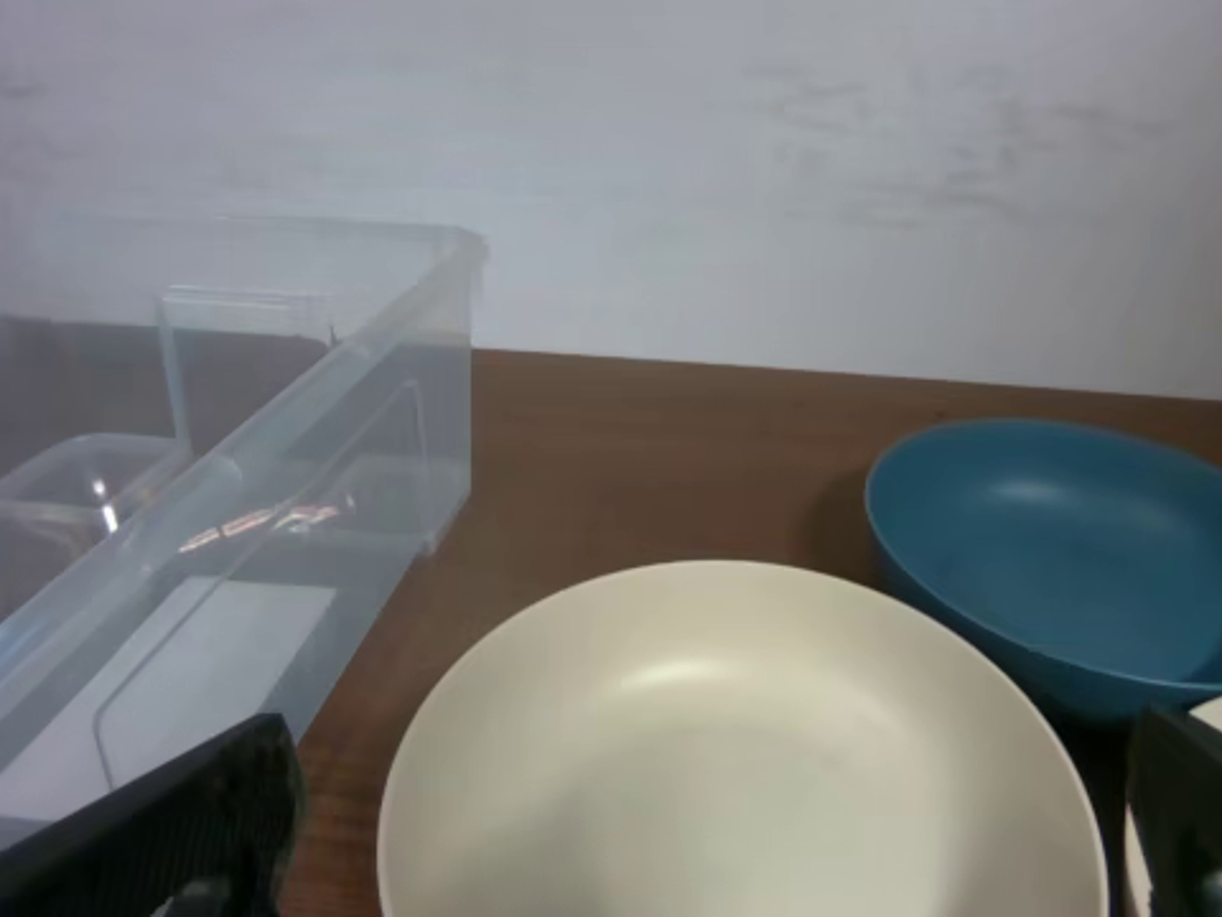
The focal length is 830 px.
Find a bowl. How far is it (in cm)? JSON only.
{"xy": [721, 739], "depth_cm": 30.7}
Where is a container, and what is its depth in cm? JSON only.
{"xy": [179, 383], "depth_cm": 45.0}
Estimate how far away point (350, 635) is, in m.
0.334
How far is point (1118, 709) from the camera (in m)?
0.293
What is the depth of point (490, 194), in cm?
59.0
